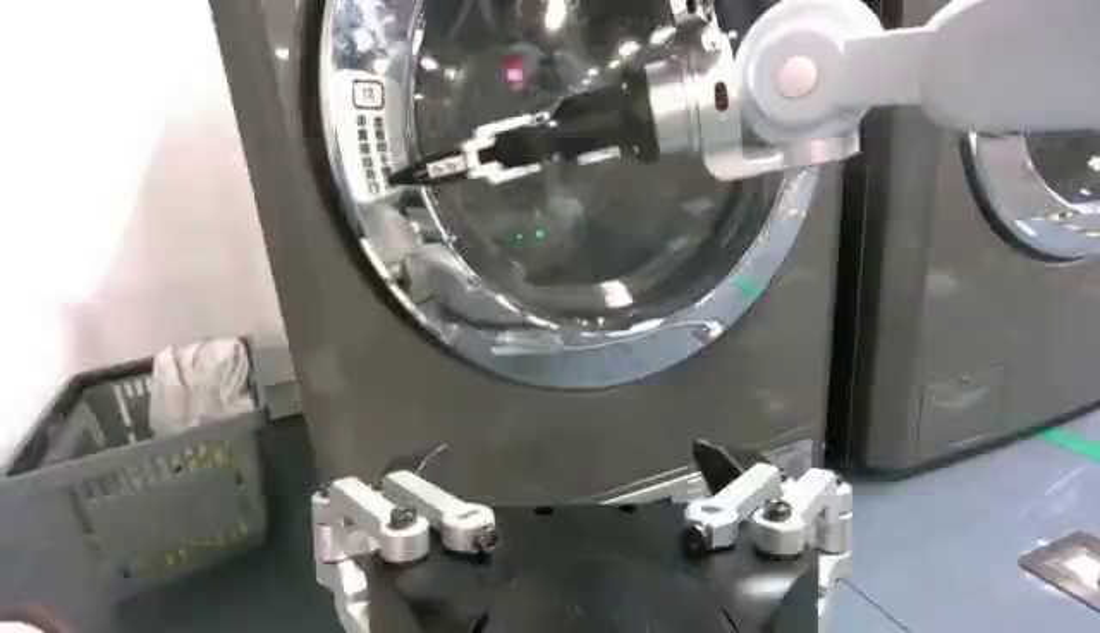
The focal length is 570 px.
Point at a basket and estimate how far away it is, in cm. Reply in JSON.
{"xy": [158, 496], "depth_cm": 77.9}
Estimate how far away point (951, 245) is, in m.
0.761
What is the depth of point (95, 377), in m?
1.062
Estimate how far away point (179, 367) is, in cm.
110.1
